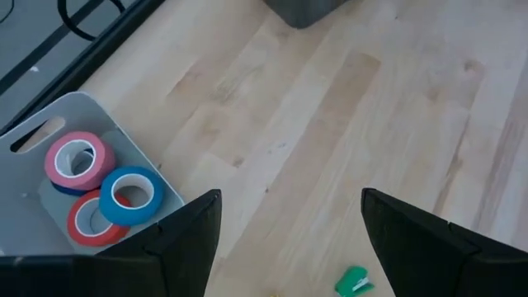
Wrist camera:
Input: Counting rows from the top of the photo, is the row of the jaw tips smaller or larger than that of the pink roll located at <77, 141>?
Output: larger
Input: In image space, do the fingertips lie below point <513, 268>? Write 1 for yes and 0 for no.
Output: 0
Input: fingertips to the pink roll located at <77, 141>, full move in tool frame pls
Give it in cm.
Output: left: 21.4 cm, down: 3.2 cm, forward: 17.5 cm
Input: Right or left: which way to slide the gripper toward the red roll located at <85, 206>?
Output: left
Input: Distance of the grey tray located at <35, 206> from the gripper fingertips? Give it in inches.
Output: 12.6 in
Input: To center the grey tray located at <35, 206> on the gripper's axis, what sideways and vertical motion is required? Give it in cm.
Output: left: 26.2 cm, down: 10.0 cm
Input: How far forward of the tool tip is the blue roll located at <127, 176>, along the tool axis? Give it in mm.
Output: 167 mm
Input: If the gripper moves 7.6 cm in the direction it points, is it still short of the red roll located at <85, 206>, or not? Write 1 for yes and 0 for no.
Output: 1
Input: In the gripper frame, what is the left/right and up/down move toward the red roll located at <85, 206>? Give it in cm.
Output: left: 20.7 cm, down: 10.0 cm
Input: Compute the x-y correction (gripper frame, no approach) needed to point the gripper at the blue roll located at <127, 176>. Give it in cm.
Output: left: 16.3 cm, down: 7.1 cm
